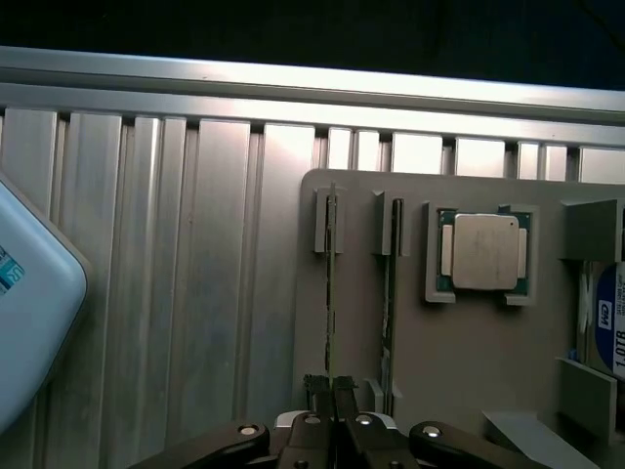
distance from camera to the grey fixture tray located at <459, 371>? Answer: ~22.8 cm
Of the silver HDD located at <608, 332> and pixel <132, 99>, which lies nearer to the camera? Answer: The silver HDD located at <608, 332>
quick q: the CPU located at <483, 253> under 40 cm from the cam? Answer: Yes
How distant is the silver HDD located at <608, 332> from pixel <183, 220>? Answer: ~24.7 cm
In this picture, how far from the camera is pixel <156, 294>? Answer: ~23.4 cm
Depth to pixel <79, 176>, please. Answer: ~23.3 cm
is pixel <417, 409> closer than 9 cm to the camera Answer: No
